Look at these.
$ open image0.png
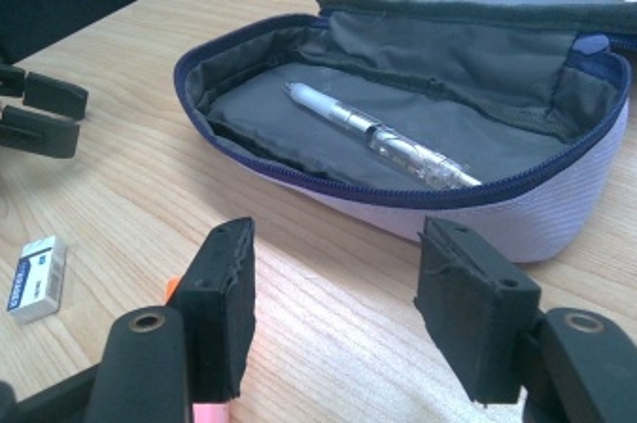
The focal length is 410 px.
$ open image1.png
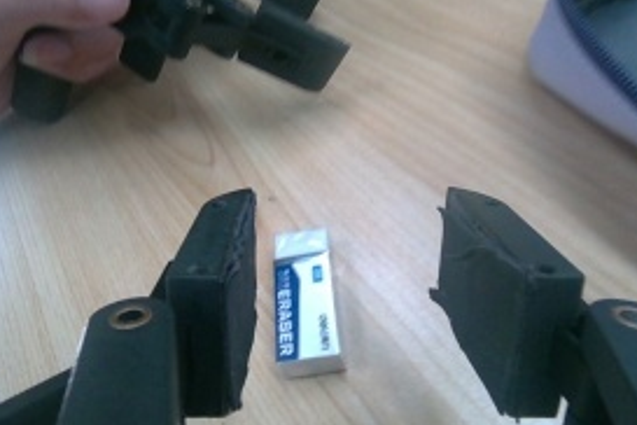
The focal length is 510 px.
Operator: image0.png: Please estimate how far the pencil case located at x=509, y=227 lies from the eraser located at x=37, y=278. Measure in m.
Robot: 0.204 m
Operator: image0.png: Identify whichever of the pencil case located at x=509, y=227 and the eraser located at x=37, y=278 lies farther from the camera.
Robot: the eraser
